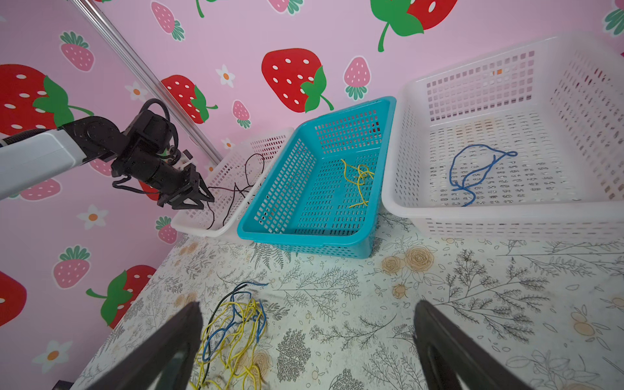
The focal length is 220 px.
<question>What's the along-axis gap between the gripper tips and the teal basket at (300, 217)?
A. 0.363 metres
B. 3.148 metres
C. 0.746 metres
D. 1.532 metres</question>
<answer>A</answer>
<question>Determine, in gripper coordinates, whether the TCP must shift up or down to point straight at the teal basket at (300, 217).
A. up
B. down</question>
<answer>B</answer>
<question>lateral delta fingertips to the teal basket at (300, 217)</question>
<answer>0.014 metres to the left</answer>
